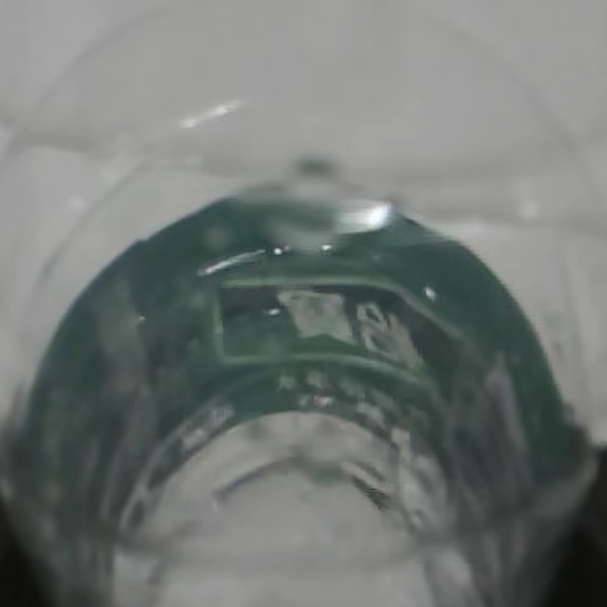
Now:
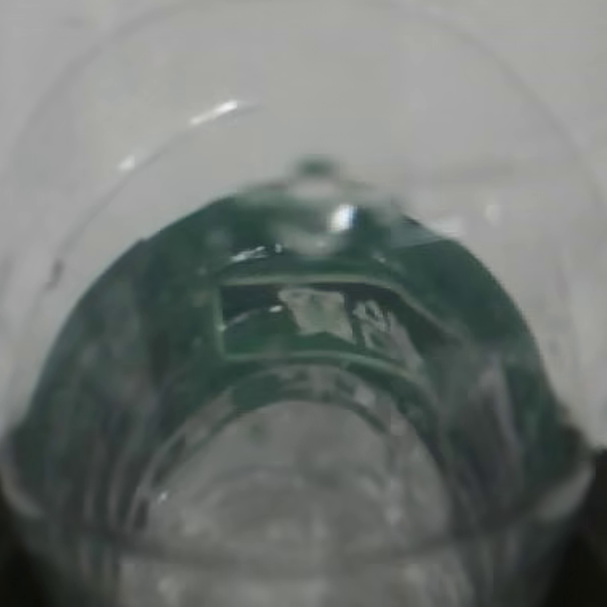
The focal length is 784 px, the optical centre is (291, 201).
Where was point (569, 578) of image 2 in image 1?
on the gripper
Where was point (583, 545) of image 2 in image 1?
on the gripper
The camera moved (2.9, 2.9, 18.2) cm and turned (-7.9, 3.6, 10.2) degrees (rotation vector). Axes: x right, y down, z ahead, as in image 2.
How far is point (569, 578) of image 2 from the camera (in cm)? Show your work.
Match in image 1: it moves with the camera, so can't triangulate
Depth by eye ~ 6.9 cm
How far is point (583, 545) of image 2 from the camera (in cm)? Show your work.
Match in image 1: it moves with the camera, so can't triangulate
Depth by eye ~ 6.8 cm
